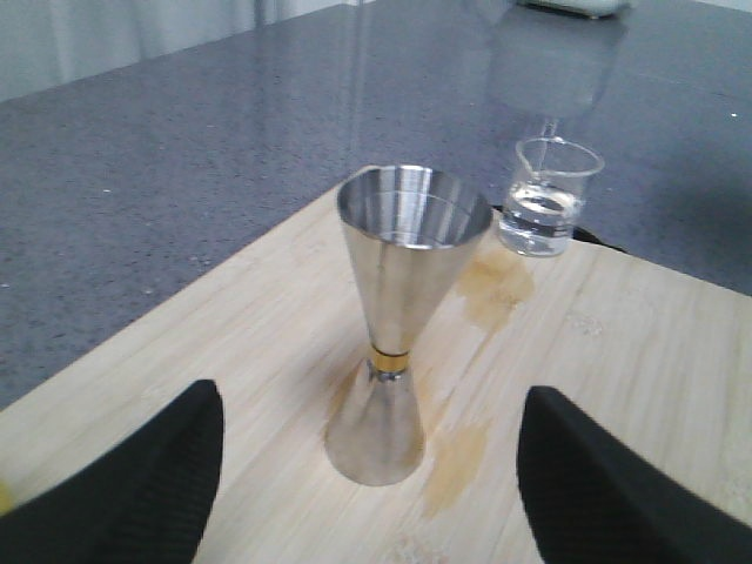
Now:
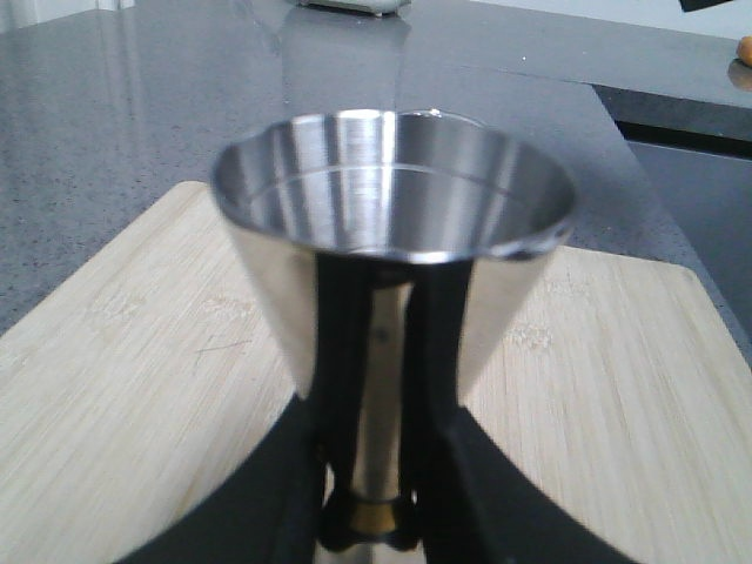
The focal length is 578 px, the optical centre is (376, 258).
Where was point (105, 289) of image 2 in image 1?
[304, 232]
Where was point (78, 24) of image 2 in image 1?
[326, 18]
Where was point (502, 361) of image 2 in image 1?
[554, 336]
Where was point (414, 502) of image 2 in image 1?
moved
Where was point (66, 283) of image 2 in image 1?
[283, 224]
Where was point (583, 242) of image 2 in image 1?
[690, 266]
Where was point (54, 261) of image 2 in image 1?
[278, 208]
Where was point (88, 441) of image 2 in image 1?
[279, 315]
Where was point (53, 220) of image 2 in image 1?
[282, 179]
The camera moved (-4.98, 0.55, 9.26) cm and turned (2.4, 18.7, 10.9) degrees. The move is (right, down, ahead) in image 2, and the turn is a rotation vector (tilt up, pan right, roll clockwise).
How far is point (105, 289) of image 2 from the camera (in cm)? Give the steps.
Match in image 1: (304, 232)
Lens distortion: small
Without the rotation = (304, 232) rotated by (-2.4, -18.7, -10.9) degrees = (96, 290)
Disparity in x = 96 - 105 = -9 px, too small to triangulate
Depth ≈ 23.1 cm
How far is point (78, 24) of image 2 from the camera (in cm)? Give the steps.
Match in image 1: (326, 18)
Lens distortion: small
Without the rotation = (326, 18) rotated by (-2.4, -18.7, -10.9) degrees = (79, 57)
Disparity in y = 57 - 24 = 33 px
Pixels from centre = 57 - 258 = -201 px
Depth = (focal length × move down - pixels from centre × move ahead) / disparity = (578 × 0.55 - (-201) × 9.26) / 33 = (317.9 - (-1861.26)) / 33 = 2179.16 / 33 = 66.0 cm
